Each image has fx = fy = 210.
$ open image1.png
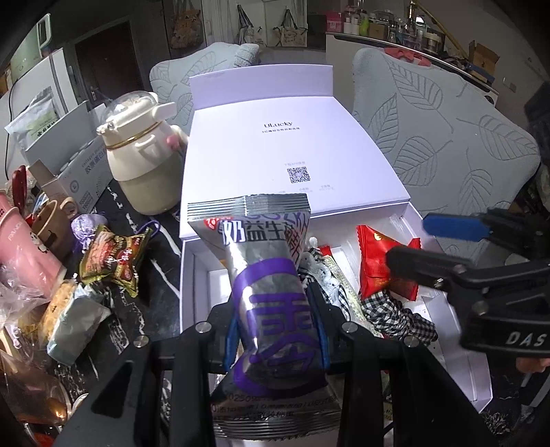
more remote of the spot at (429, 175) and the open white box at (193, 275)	The spot at (429, 175)
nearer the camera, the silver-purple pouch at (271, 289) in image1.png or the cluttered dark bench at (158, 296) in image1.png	The silver-purple pouch
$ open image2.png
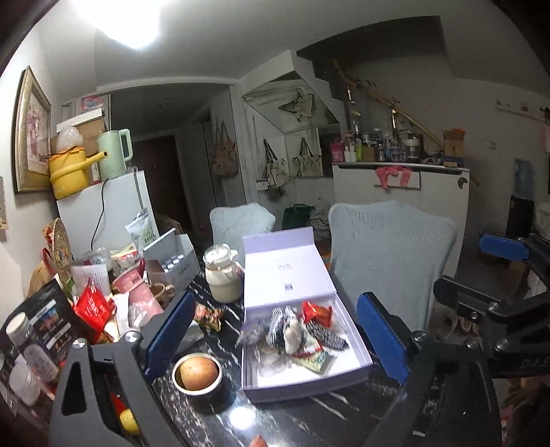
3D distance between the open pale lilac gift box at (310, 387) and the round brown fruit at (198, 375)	189 mm
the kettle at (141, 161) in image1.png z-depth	191 mm
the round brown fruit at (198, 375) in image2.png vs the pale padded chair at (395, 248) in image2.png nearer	The round brown fruit
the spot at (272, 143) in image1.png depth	215 mm
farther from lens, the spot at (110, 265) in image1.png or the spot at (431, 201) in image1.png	The spot at (431, 201) in image1.png
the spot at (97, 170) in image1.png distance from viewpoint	296 mm
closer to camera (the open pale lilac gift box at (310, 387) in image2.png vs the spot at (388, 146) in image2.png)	The open pale lilac gift box at (310, 387) in image2.png
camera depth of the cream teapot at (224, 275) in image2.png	548 mm
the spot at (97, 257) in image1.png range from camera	175 mm
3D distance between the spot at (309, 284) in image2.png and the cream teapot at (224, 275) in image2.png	226 mm
